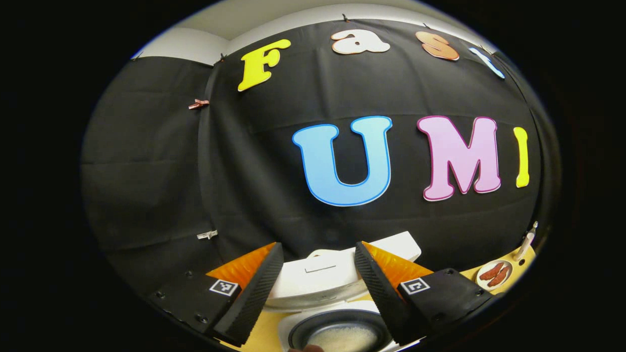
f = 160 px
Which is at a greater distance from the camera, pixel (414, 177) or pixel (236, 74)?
Pixel (236, 74) is further away.
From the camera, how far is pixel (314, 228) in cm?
53.0 cm.
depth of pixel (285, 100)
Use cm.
Approximately 53.3 cm.
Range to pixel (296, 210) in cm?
Estimated at 54.9 cm.
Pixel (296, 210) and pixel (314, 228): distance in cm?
~9.9 cm
